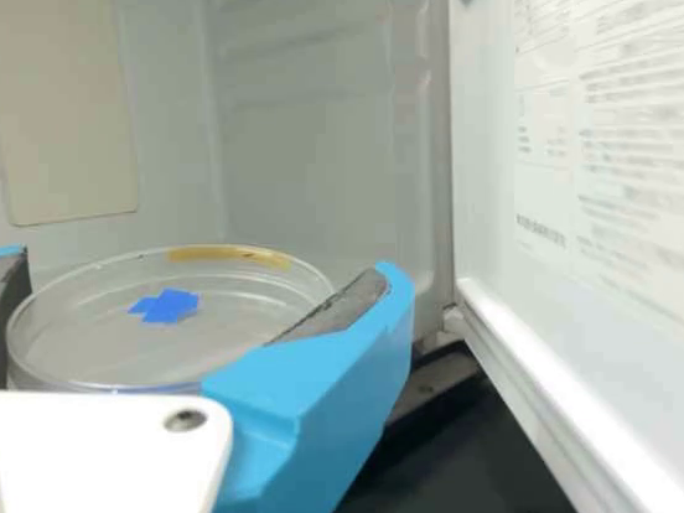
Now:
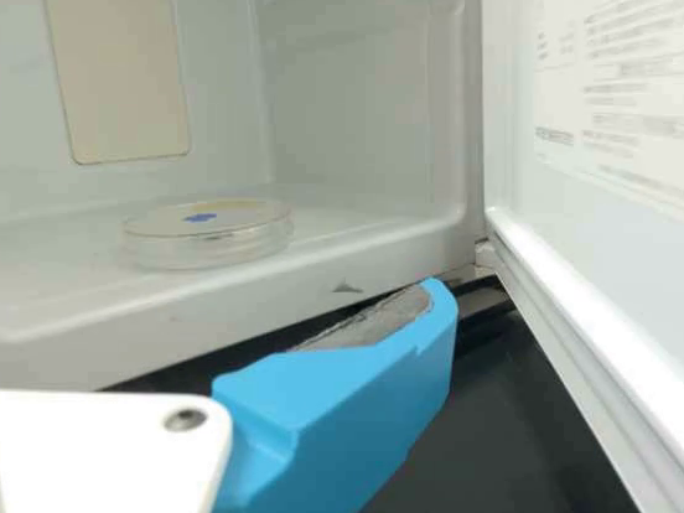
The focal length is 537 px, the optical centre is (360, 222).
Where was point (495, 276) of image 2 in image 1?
[463, 342]
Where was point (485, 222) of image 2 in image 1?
[454, 290]
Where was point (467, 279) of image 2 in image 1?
[435, 345]
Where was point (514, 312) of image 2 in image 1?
[485, 381]
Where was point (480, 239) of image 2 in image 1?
[447, 305]
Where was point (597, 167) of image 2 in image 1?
[598, 277]
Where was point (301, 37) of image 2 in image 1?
[259, 95]
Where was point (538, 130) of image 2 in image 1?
[520, 219]
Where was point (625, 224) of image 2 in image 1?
[635, 343]
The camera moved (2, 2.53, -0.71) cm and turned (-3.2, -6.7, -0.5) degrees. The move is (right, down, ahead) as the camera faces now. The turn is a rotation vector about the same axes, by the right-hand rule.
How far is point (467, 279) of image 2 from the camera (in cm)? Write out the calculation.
Same point in image 1: (435, 345)
Lens distortion: small
With the camera's turn undone = (435, 345) rotated by (3.2, 6.7, 0.5) degrees = (498, 317)
Parallax in y = 317 - 279 = 38 px
Pixels from centre = 317 - 222 = 95 px
Depth = (focal length * move down - pixels from centre * move ahead) / parallax = (537 * 2.53 - 95 * (-0.71)) / 38 = (1358.61 - (-67.45)) / 38 = 1426.06 / 38 = 37.5 cm
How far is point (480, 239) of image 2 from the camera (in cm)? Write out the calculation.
Same point in image 1: (447, 305)
Lens distortion: small
With the camera's turn undone = (447, 305) rotated by (3.2, 6.7, 0.5) degrees = (512, 277)
Parallax in y = 277 - 239 = 38 px
Pixels from centre = 277 - 222 = 55 px
Depth = (focal length * move down - pixels from centre * move ahead) / parallax = (537 * 2.53 - 55 * (-0.71)) / 38 = (1358.61 - (-39.05)) / 38 = 1397.66 / 38 = 36.8 cm
